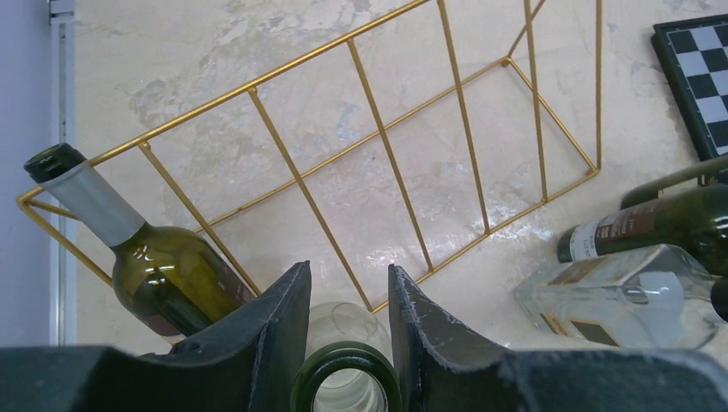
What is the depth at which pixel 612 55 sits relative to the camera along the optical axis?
52.9cm

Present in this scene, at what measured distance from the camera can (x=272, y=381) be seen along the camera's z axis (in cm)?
8.2

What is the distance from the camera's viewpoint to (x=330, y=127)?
48.6 cm

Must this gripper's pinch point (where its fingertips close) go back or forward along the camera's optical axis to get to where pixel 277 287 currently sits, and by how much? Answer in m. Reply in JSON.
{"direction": "back", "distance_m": 0.036}

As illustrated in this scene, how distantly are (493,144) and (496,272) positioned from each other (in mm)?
168

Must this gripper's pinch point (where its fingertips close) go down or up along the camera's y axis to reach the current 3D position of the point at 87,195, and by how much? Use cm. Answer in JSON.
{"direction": "up", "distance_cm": 3.3}

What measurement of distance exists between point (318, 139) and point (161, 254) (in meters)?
0.265

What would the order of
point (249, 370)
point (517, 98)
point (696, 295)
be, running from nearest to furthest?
point (249, 370) → point (696, 295) → point (517, 98)

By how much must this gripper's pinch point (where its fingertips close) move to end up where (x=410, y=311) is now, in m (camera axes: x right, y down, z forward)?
(0.018, 0.001, -0.055)

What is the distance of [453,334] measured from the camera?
0.079 meters

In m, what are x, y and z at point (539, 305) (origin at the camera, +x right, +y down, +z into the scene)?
(0.181, 0.103, 0.391)

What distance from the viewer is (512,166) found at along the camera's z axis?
0.483 metres

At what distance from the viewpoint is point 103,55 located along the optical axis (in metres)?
0.498

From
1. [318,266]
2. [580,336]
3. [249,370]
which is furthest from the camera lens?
[318,266]

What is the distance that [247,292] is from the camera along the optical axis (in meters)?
0.324

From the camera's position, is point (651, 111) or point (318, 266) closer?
point (318, 266)

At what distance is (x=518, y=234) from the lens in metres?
0.462

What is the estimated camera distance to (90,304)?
0.423m

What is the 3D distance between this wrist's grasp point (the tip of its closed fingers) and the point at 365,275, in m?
0.300

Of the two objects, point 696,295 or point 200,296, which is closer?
point 696,295

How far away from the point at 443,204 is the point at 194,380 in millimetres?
437

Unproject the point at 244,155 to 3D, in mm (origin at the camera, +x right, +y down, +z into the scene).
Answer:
(-161, -69, 472)

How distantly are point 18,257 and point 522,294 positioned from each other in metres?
0.591

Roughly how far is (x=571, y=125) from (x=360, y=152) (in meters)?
0.292

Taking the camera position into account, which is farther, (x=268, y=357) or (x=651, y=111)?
(x=651, y=111)

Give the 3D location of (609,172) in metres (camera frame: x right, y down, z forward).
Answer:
(0.320, -0.048, 0.487)

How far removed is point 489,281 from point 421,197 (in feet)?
0.433
